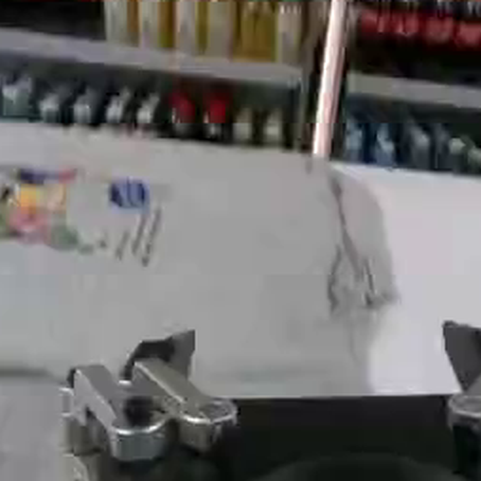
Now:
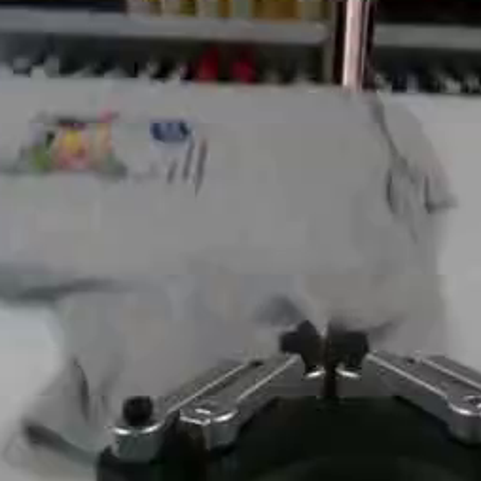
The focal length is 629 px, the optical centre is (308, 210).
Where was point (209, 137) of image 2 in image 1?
[164, 204]
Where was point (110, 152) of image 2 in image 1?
[63, 216]
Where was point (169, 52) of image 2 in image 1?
[144, 82]
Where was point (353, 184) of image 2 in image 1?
[301, 269]
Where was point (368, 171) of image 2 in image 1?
[318, 254]
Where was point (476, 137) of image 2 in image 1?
[429, 219]
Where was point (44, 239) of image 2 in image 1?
out of view
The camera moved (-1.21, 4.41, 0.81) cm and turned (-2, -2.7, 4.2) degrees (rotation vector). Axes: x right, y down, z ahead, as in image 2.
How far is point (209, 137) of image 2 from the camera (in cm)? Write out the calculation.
Same point in image 1: (164, 204)
Lens distortion: small
Corrected for the turn = (164, 204) rotated by (2, 2.7, -4.2) degrees = (194, 192)
Disparity in y = 192 - 137 = 55 px
Pixels from centre = 192 - 210 = -18 px
Depth = (focal length * move down - pixels from centre * move ahead) / disparity = (629 * 4.41 - (-18) * 0.81) / 55 = (2773.89 - (-14.58)) / 55 = 2788.47 / 55 = 50.7 cm
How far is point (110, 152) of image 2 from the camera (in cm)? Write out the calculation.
Same point in image 1: (63, 216)
Lens distortion: small
Corrected for the turn = (63, 216) rotated by (2, 2.7, -4.2) degrees = (97, 211)
Disparity in y = 211 - 152 = 59 px
Pixels from centre = 211 - 210 = 1 px
Depth = (focal length * move down - pixels from centre * move ahead) / disparity = (629 * 4.41 - 1 * 0.81) / 59 = (2773.89 - 0.81) / 59 = 2773.08 / 59 = 47.0 cm
